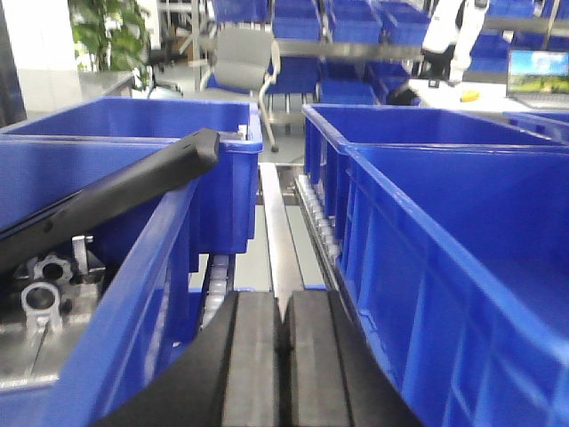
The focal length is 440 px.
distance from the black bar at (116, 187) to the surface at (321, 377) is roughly 0.365 m
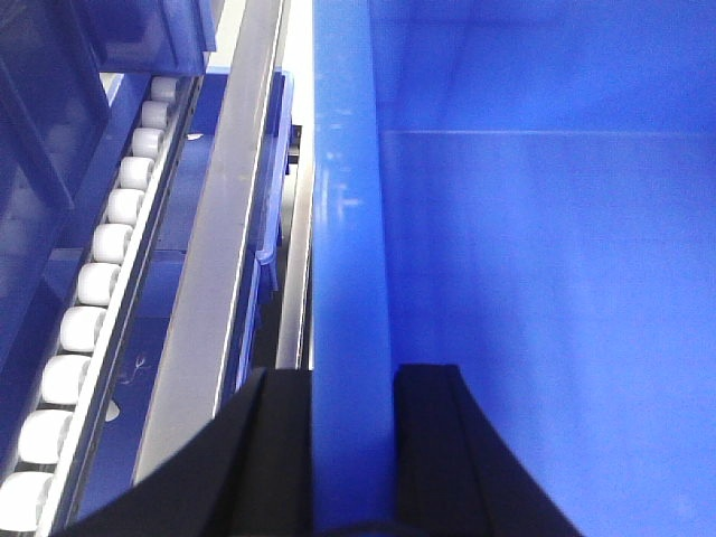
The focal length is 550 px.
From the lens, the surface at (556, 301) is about 0.284 m away.
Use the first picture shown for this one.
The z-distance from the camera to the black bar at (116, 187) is 0.411 m.
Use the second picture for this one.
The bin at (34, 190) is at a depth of 0.370 m.
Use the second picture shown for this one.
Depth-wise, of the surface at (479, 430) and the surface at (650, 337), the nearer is the surface at (479, 430).
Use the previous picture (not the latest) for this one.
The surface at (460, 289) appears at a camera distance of 0.268 m.
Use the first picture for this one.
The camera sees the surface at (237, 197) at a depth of 0.578 m.
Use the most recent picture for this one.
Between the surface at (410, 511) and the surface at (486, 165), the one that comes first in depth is the surface at (410, 511).
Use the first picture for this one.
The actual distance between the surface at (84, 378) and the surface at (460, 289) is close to 0.209 m.
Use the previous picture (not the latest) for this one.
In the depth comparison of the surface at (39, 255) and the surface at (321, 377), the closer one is the surface at (321, 377).
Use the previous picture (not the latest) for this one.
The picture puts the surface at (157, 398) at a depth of 0.074 m.
